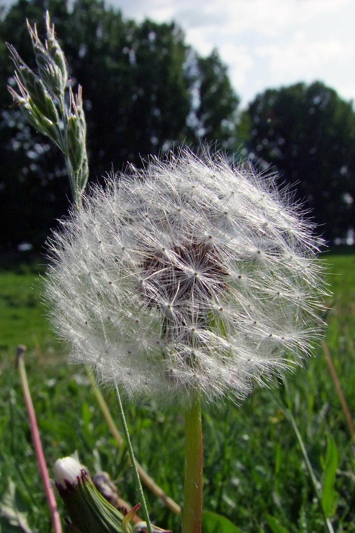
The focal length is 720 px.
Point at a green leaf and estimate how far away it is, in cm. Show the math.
Pixel: (330, 477)
Opposite edges: (326, 517), (332, 438)
Size in the image = sqrt((332 - 326)^2 + (517 - 438)^2) = 79 px
True size: about 2.2 cm
Distance = focal length * true size / size in the image = 720 * 2.2 / 79 = 20.1 cm
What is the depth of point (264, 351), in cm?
17.7
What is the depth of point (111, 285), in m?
0.17
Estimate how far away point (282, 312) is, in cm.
18.1
